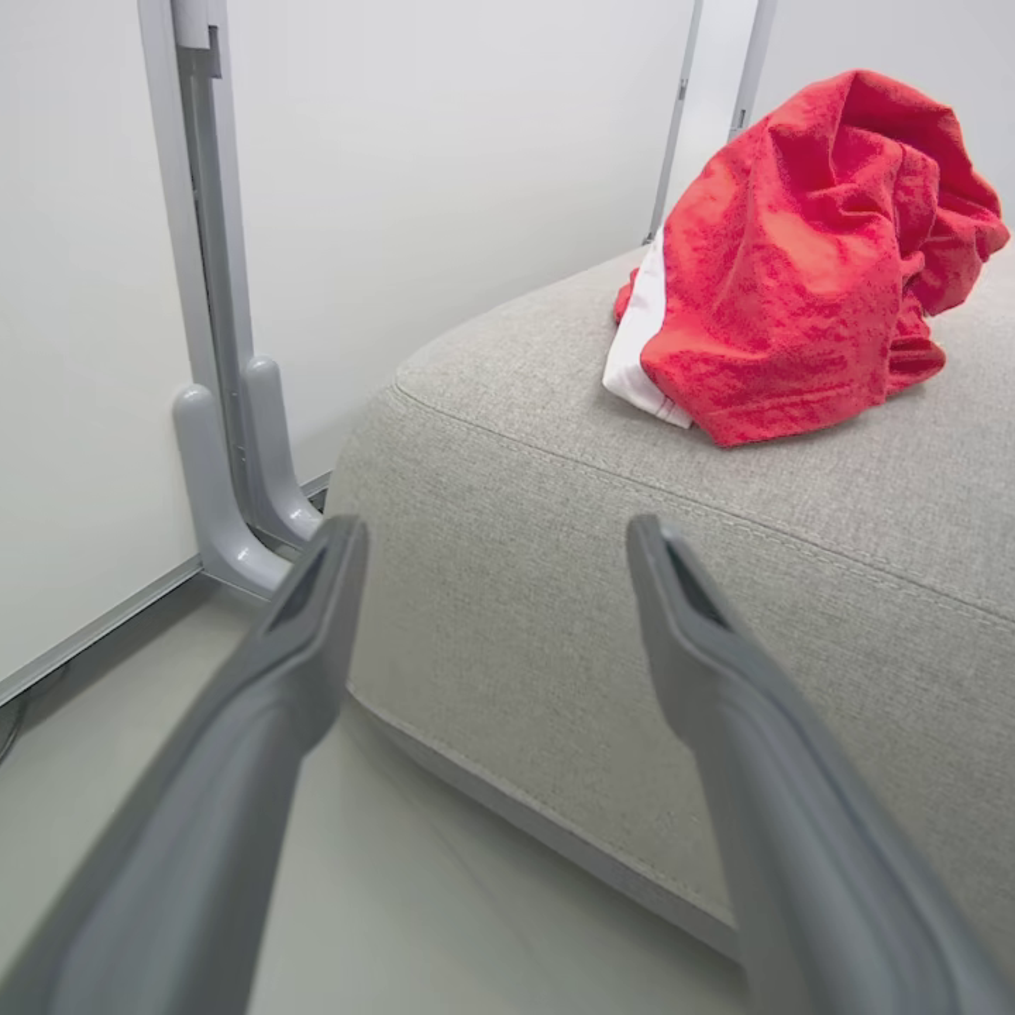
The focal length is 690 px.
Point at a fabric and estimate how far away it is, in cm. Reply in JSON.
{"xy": [831, 237], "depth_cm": 31.1}
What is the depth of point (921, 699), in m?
0.262
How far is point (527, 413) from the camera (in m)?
0.357
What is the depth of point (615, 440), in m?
0.335
